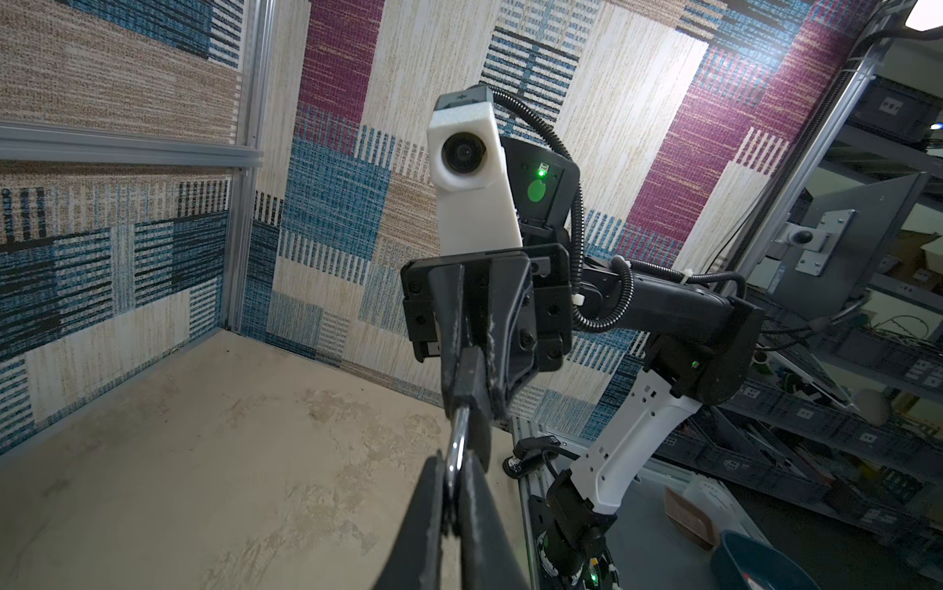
how far is the black padlock at column 472, row 380 off the gripper line vertically in the hand cam
[inches]
-> Up: 0.3 inches.
how far till the fingertips are even with the black padlock at column 472, row 380
A: 0.7 inches B: 1.1 inches
-> B
Could you work out how far sideways the hand must move to line up with the black padlock at column 472, row 380? [inches]
-> Right: 0.3 inches.
